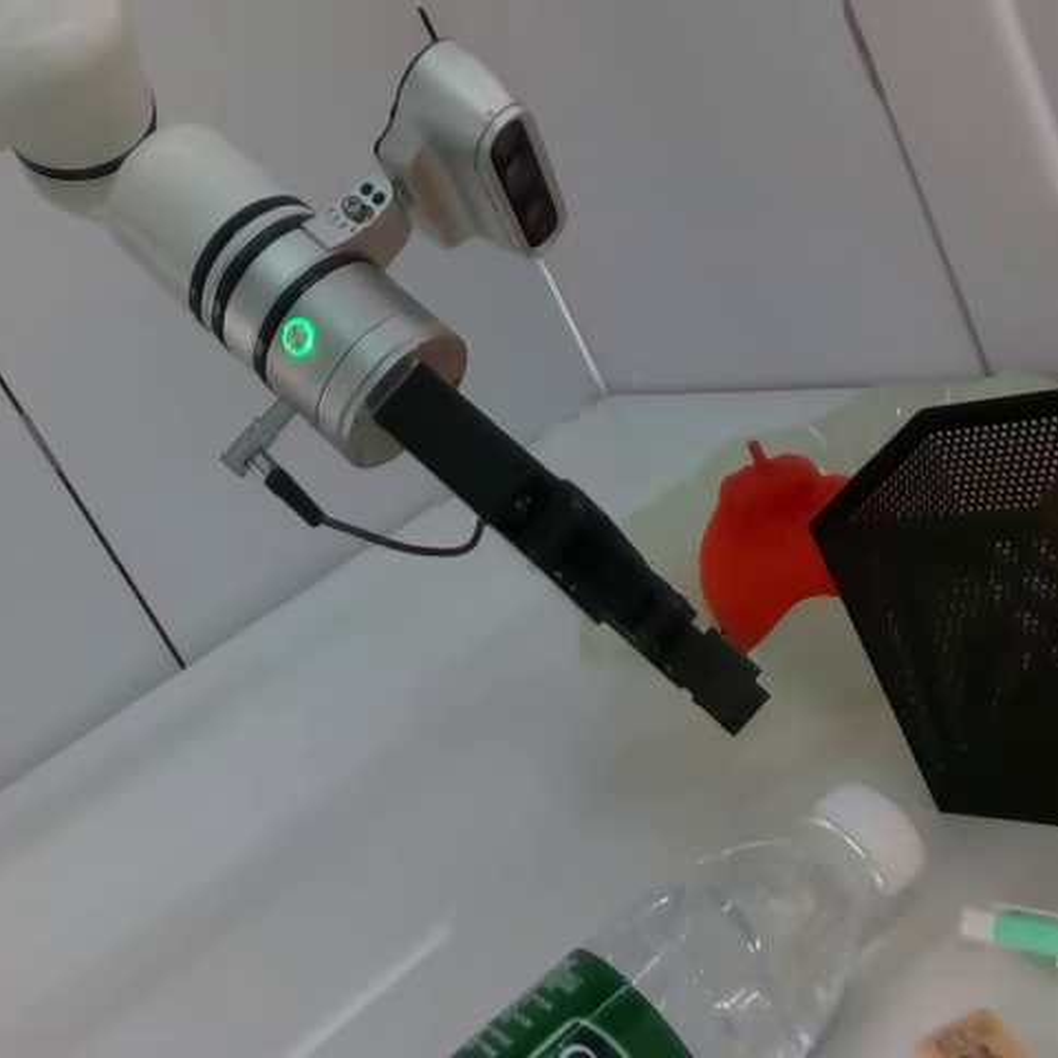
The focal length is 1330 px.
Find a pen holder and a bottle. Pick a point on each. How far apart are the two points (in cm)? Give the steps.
Pen holder: pixel (984, 545), depth ≈ 37.1 cm
Bottle: pixel (730, 964), depth ≈ 36.0 cm
Difference in the image plane ≈ 13.3 cm
Depth difference = 37.1 - 36.0 = 1.1 cm
Distance = √(difference in the image plane² + depth difference²) = √(13.3² + 1.1²) = 13.3 cm
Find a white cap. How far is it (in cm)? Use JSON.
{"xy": [862, 814], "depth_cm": 38.9}
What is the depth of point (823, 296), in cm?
80.6
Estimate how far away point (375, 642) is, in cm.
83.6
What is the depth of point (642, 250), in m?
0.938
